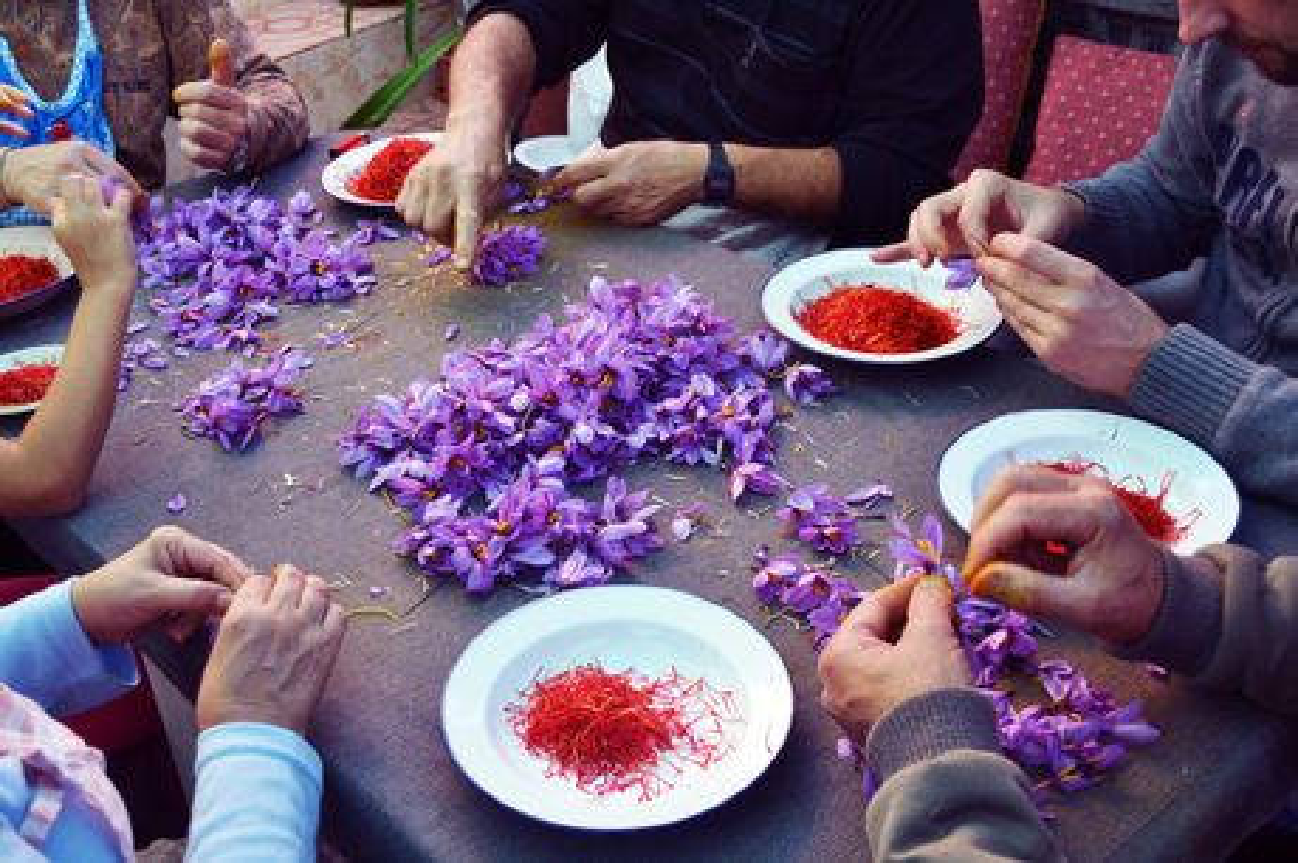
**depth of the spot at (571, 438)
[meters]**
It's 0.939 meters away.

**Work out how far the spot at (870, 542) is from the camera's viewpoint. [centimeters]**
I'd estimate 88.0 centimeters.

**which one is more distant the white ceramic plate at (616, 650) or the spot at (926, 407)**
That would be the spot at (926, 407).

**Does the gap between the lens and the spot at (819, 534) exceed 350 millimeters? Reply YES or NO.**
YES

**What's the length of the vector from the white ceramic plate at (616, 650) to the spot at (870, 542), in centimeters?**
~21.0 centimeters

